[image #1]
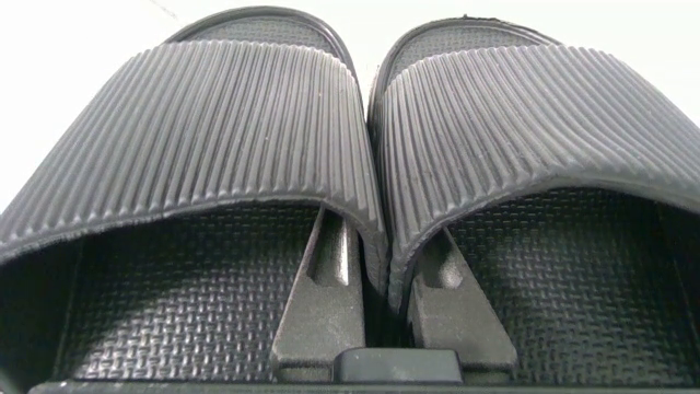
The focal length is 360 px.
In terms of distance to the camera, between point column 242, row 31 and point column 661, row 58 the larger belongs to point column 661, row 58.
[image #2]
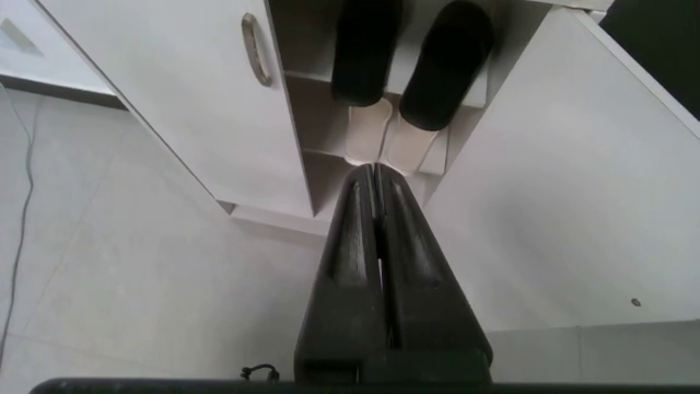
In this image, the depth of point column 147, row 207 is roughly 1103mm.
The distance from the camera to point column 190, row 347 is 979mm.
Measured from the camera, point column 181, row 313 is 1003mm away.
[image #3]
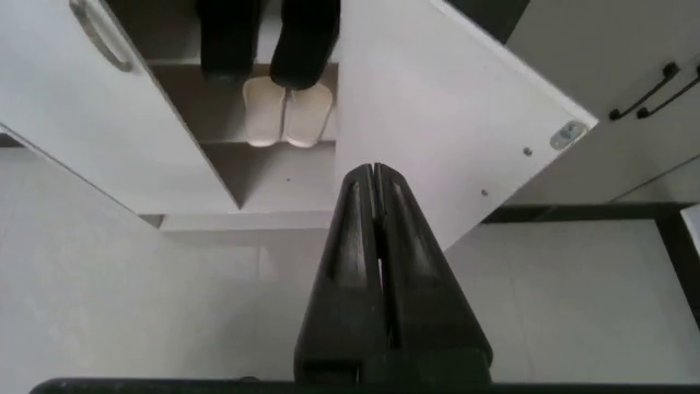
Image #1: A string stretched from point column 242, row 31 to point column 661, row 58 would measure 413mm.
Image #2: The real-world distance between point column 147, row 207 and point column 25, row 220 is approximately 386mm.
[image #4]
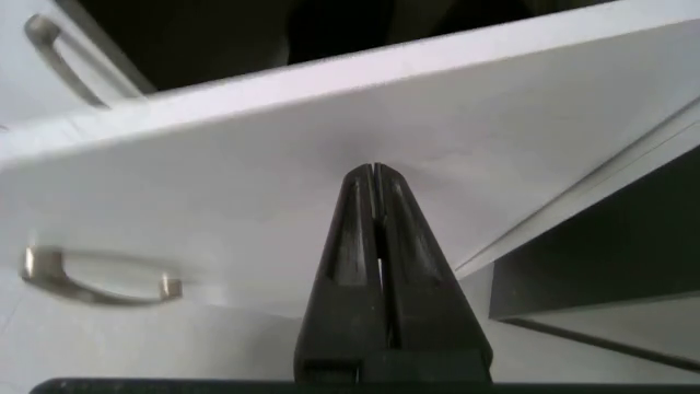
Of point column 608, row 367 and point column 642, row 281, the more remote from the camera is point column 608, row 367.
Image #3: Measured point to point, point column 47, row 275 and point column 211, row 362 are 541mm apart.
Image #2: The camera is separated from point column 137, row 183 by 1131mm.
